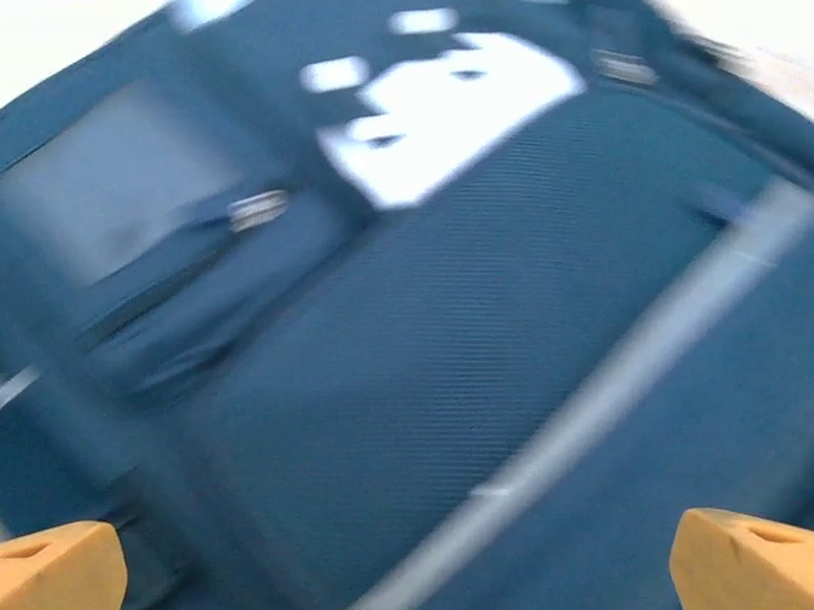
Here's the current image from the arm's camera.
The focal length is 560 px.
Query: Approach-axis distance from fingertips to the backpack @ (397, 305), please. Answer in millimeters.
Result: 123 mm
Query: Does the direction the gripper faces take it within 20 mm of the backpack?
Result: Yes
